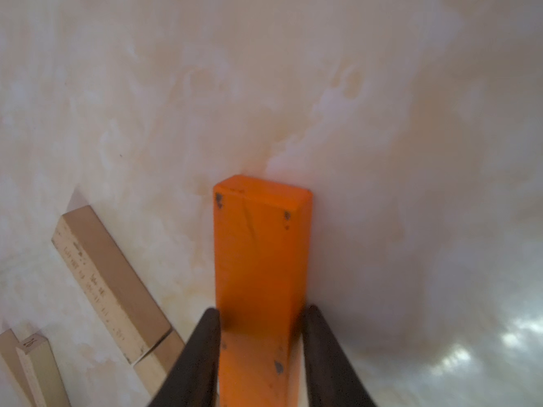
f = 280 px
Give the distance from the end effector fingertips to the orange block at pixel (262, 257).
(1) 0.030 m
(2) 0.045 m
1
